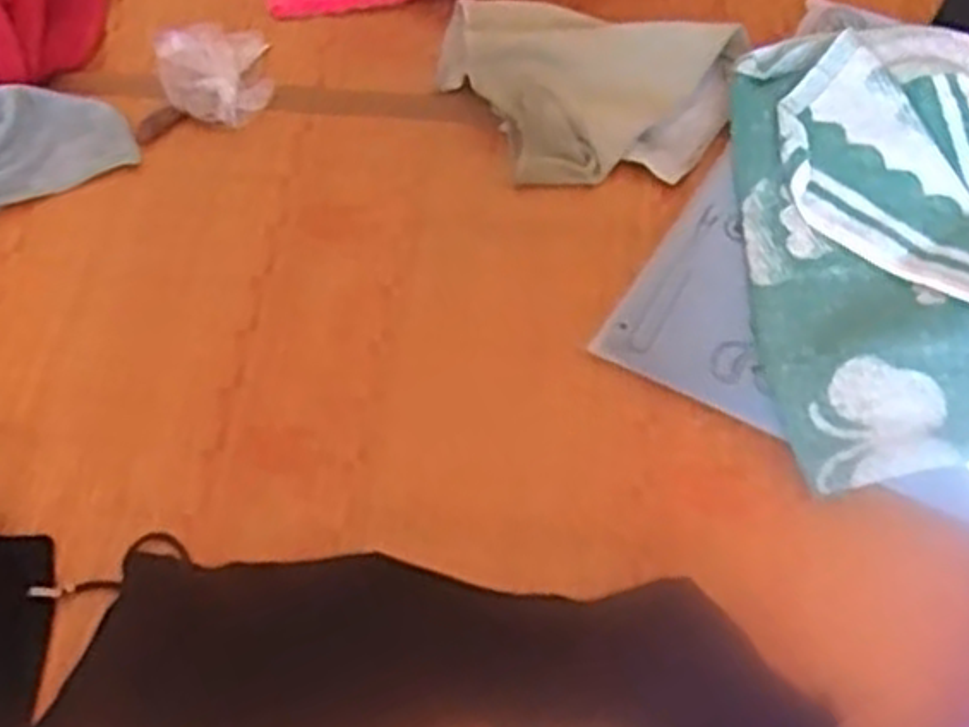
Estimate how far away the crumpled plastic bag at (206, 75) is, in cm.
95.6
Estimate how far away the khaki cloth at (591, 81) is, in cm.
92.2
